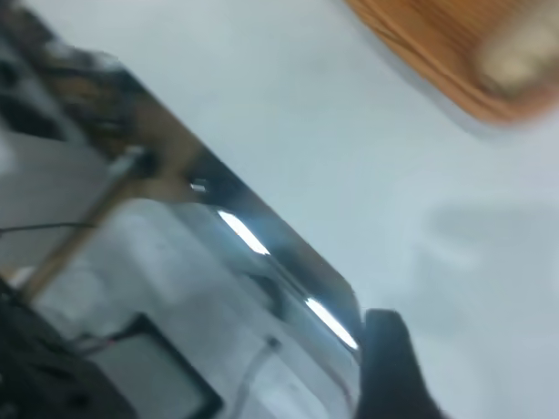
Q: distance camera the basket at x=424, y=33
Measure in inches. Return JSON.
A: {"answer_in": 16.8}
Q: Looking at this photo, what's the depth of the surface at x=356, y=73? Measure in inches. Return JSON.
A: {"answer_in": 18.0}
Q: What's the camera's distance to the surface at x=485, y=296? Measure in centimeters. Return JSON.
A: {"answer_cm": 42.8}
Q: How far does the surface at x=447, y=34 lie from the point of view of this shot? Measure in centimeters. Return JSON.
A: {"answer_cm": 42.9}
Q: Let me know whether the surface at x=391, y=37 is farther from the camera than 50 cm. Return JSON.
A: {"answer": false}
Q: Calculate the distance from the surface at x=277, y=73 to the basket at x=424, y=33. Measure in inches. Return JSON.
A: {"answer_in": 5.0}
